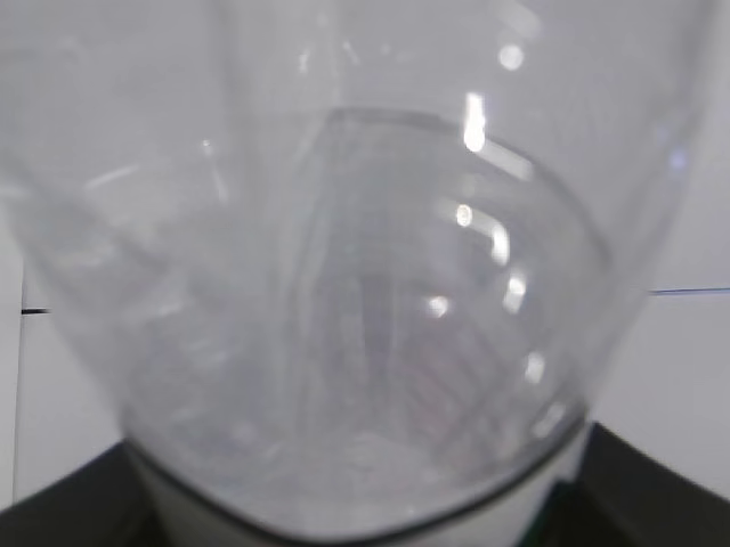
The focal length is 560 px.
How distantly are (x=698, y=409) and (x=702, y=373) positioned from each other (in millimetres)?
17

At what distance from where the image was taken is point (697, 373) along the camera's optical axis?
256 millimetres

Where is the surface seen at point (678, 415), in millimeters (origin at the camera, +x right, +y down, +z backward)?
(137, 71, -249)

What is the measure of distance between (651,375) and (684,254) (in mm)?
67

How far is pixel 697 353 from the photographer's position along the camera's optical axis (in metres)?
0.26

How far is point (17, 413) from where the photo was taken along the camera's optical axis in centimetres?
24.1

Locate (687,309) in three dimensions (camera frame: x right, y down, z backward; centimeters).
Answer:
(15.2, 2.7, -26.9)

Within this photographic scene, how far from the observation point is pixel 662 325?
0.27 m

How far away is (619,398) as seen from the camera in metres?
0.26

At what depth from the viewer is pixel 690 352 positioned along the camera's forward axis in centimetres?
26.0

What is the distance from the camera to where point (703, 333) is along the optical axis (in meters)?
0.26

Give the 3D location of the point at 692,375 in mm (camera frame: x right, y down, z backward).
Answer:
(148, 55, -256)

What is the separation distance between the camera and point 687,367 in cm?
25.8

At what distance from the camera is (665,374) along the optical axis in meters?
0.26
